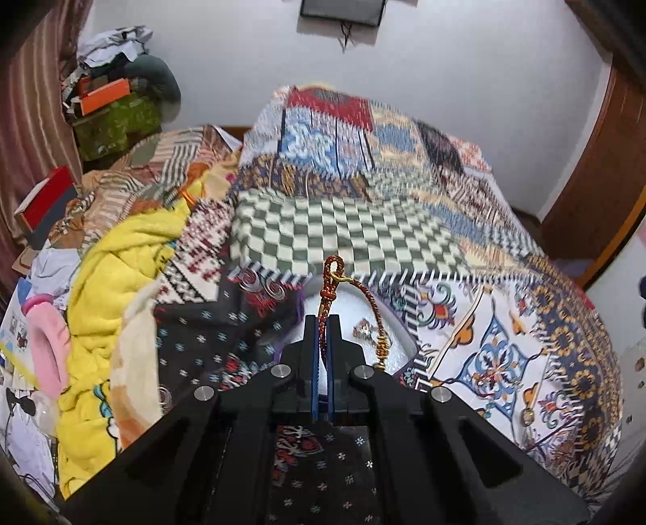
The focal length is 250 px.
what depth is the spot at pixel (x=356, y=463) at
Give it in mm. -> It's roughly 127 millimeters from the lens.
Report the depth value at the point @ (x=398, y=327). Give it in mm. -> Estimated at 179 millimeters.
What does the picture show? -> A black gripper holds a red and gold cord over a bed covered with a patchwork-print cover, with a yellow blanket and other items piled on the left.
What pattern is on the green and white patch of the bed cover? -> It has a checkered pattern.
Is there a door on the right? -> Yes, there is a brown door on the right.
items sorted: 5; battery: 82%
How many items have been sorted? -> 5 items
